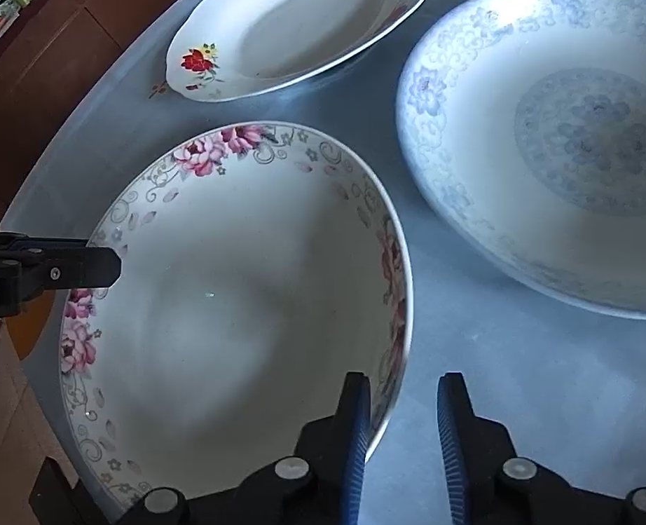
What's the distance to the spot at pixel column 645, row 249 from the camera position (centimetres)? about 12.5 centimetres
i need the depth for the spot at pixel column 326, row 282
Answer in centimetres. about 16.9 centimetres
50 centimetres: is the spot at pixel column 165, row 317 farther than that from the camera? no
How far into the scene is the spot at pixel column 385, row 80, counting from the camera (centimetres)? about 20.8 centimetres
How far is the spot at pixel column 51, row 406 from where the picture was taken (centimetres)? about 21.7 centimetres
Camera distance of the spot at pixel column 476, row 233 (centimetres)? about 13.3 centimetres
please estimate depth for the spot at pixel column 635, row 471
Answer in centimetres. about 10.4 centimetres
